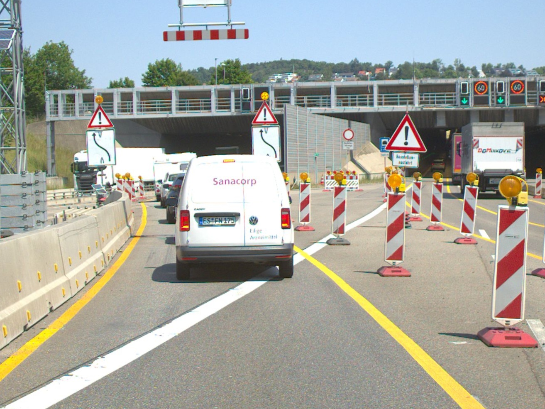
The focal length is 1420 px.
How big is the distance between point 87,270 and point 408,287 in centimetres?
434

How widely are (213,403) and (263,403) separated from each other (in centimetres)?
35

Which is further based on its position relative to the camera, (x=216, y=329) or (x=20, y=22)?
(x=20, y=22)

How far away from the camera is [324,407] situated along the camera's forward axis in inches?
371

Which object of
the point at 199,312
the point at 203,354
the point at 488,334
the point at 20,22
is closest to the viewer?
the point at 203,354

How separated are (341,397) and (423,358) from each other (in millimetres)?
2155

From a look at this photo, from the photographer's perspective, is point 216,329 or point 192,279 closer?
point 216,329

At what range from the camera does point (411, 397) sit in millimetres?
10006

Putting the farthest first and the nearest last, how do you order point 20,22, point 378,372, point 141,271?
point 20,22, point 141,271, point 378,372

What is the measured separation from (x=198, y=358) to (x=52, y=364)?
3.99ft

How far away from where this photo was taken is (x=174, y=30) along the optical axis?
108 feet

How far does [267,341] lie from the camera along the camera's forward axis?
13221 mm

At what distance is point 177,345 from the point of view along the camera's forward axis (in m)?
13.0

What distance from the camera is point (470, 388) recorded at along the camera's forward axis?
10.3 m

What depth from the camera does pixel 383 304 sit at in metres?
16.9

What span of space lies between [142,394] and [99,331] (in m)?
4.25

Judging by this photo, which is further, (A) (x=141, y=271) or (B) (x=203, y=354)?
(A) (x=141, y=271)

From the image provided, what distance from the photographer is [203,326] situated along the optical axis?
47.8 feet

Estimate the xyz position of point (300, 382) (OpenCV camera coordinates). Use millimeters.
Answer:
(210, 1318, 10615)

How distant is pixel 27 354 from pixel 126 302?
506 cm

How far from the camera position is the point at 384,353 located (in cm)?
1240

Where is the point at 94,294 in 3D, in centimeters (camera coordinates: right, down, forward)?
(-236, 117, 1882)

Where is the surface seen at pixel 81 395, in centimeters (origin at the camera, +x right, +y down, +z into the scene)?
(-134, 133, 999)
